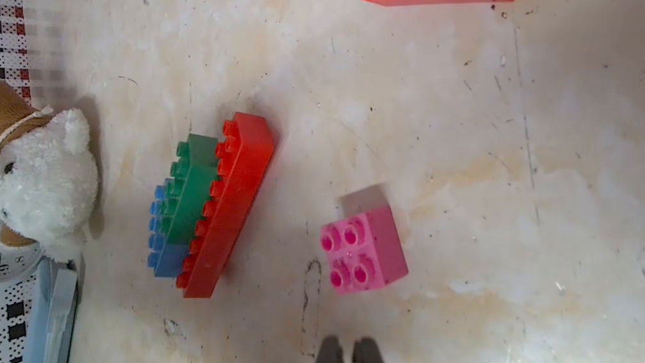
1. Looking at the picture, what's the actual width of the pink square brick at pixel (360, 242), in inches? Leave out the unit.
1.4
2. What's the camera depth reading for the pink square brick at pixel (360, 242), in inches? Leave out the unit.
7.9
